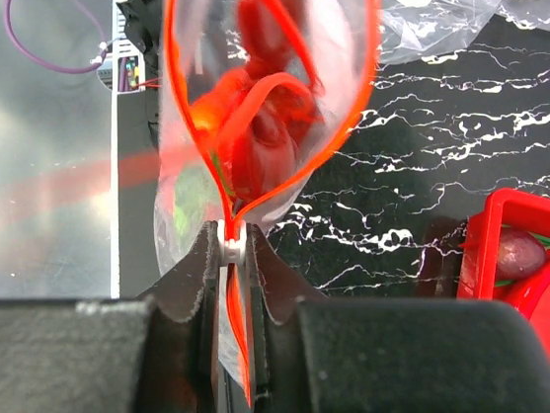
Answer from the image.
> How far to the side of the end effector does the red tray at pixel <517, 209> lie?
Best guess: 31.1 cm to the right.
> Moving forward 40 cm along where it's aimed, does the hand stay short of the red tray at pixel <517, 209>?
No.
